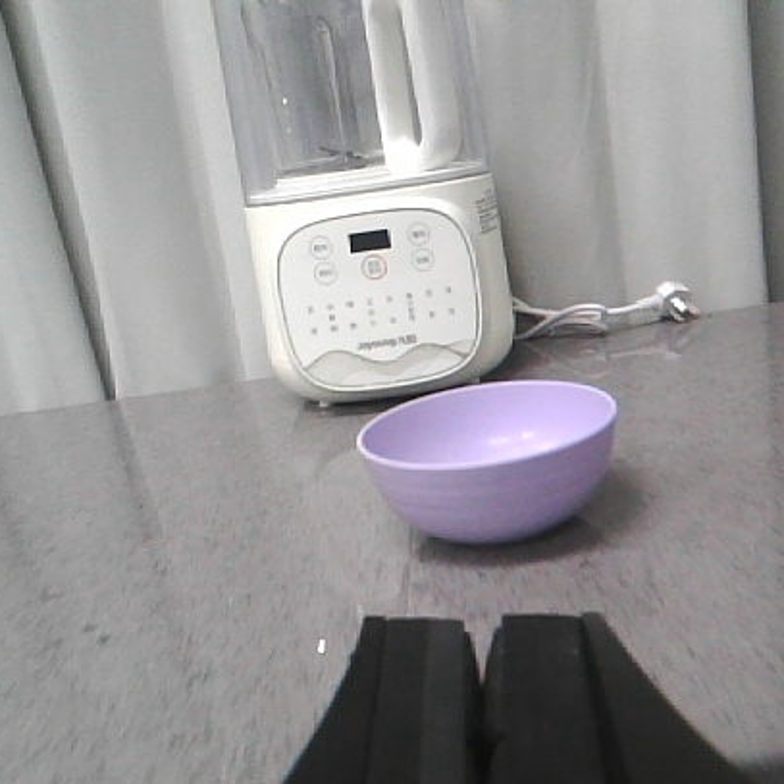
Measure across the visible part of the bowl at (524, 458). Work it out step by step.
Physical span ~ 11.6 cm
Edge pixels: (373, 478), (611, 448)
Span in pixels = sqrt((611 - 373)**2 + (478 - 448)**2) = 240 px
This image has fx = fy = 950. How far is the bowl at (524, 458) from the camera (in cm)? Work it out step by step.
Depth = focal length * physical span / span in pixels = 950 * 11.6 / 240 = 45.9 cm
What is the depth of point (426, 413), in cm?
53.8
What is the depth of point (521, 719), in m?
0.093
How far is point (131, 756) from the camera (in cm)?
35.2
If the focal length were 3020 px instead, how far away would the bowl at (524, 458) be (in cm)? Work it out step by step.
Depth = focal length * physical span / span in pixels = 3020 * 11.6 / 240 = 146.0 cm
